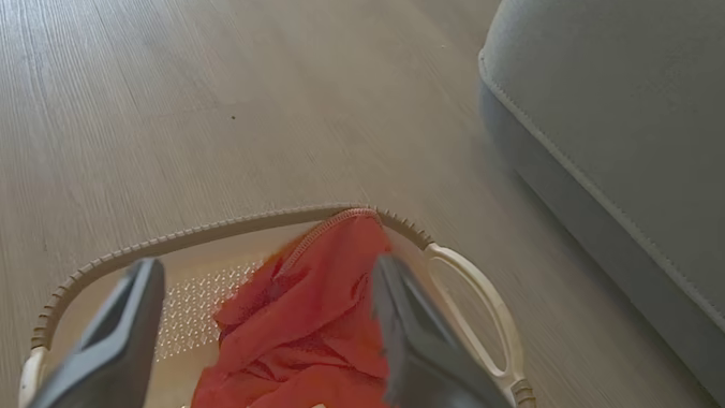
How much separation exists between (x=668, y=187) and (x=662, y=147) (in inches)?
1.39

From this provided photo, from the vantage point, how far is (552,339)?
58.5cm

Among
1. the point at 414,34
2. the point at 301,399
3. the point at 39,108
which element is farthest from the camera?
the point at 414,34

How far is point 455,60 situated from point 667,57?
452 millimetres

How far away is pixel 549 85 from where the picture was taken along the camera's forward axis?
22.82 inches

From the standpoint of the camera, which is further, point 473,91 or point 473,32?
point 473,32

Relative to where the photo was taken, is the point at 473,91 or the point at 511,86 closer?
the point at 511,86

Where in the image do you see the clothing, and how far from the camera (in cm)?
(299, 345), 43.8 cm

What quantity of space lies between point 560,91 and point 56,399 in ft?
1.887

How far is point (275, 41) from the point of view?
824mm

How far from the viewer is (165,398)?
427 millimetres

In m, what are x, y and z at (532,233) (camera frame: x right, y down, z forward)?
(0.205, 0.037, 0.683)

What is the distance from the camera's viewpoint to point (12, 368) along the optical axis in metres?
0.418

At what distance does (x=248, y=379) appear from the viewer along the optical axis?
0.429m

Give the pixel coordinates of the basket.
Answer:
(160,248)

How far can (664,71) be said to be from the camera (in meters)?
0.483

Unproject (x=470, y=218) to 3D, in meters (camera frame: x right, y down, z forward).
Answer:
(0.129, 0.018, 0.675)

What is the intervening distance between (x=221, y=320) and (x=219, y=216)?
17.6cm

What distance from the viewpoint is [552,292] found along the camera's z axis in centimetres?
62.7
